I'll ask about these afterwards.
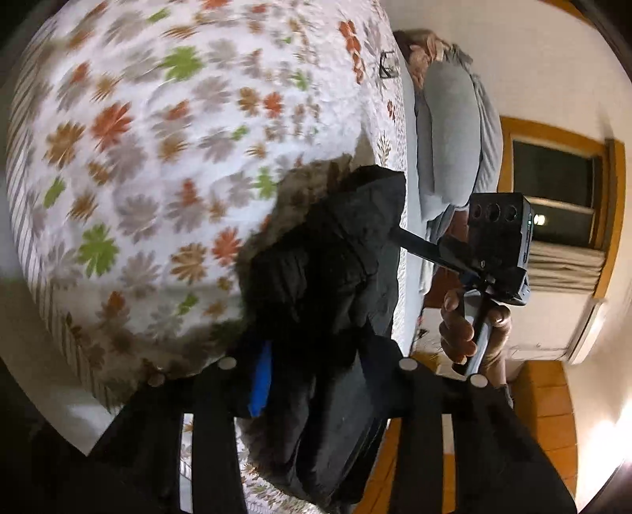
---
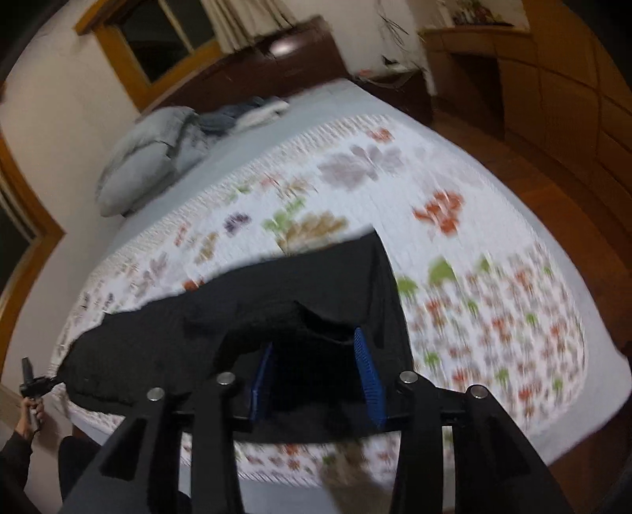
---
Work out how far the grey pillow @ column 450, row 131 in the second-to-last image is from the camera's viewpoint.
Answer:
832 mm from the camera.
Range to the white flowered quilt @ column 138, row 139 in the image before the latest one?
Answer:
About 49 mm.
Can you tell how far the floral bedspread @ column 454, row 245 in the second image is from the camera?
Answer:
It's 229 mm away.
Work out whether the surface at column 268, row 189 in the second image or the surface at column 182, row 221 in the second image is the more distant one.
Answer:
My answer is the surface at column 182, row 221 in the second image.
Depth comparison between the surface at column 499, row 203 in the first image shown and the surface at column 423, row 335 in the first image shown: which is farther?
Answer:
It's the surface at column 423, row 335 in the first image shown.
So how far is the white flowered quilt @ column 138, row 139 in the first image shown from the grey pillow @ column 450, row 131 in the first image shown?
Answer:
Looks like 1135 mm.
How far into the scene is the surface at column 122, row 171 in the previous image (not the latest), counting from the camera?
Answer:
The camera is 48 mm from the surface at column 122, row 171 in the previous image (not the latest).
